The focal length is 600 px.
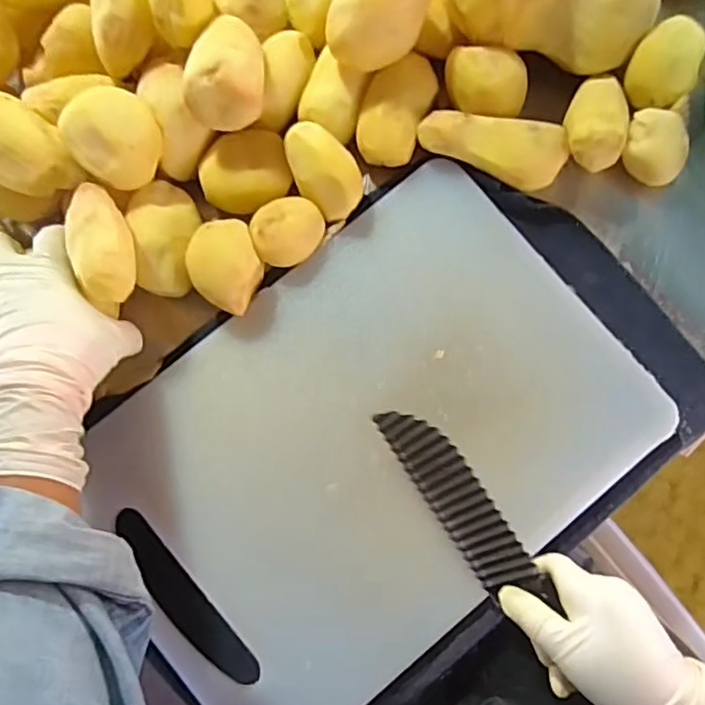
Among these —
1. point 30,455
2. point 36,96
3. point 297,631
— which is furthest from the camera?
point 36,96

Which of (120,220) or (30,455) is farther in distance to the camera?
(120,220)

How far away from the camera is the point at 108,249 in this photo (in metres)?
0.42

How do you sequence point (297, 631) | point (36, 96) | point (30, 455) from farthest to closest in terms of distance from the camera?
point (36, 96)
point (297, 631)
point (30, 455)

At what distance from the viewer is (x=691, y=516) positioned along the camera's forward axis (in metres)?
0.87

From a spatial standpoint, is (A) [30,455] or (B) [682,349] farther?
(B) [682,349]

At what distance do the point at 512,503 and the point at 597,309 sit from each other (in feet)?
0.53

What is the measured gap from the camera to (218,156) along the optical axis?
1.550ft

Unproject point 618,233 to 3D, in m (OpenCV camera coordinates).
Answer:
(0.211, -0.092, 0.459)

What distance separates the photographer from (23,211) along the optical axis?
1.607ft

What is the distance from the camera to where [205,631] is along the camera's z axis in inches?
16.65

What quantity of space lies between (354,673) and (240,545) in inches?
4.75

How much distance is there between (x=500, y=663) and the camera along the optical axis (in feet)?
1.39

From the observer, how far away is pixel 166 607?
1.418 ft

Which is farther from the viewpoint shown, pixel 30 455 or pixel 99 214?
pixel 99 214

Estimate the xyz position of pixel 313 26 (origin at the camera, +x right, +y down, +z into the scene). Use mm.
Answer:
(-24, -242, 495)

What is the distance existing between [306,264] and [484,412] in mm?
174

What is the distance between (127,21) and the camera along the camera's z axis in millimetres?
466

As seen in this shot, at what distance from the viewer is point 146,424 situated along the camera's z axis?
457 millimetres

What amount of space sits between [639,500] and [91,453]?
2.640ft

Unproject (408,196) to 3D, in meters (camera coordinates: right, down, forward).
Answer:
(0.047, -0.117, 0.475)

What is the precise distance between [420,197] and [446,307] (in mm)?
89

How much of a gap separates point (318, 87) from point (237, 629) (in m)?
0.40
